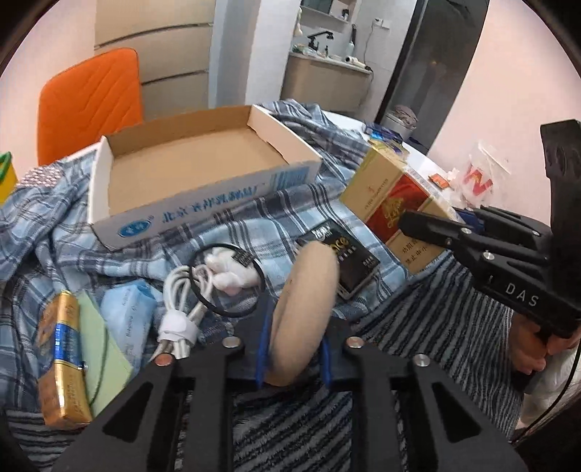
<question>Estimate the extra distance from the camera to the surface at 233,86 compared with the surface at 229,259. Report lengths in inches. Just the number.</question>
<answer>36.6</answer>
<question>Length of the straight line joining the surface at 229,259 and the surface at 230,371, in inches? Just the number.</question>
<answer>3.8</answer>
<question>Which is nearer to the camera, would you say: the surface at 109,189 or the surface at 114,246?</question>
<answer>surface at 114,246</answer>
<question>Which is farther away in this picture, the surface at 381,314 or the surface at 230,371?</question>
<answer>surface at 381,314</answer>
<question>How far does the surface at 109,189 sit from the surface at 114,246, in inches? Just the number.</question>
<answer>3.9</answer>
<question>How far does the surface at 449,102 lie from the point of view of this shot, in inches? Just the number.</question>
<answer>81.1</answer>
